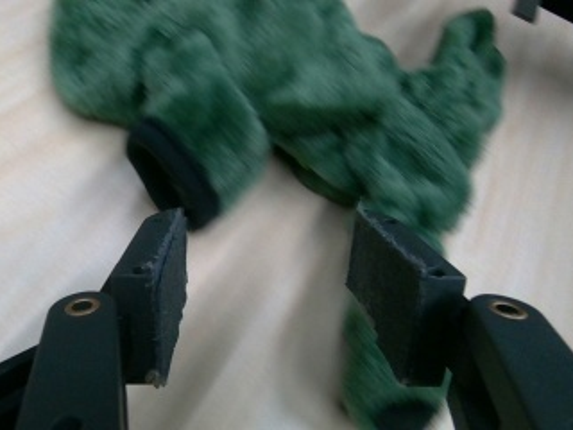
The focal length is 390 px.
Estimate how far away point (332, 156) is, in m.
0.17
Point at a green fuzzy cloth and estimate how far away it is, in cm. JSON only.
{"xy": [230, 77], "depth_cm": 14.7}
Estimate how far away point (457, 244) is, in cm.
19.4
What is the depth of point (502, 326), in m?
0.06
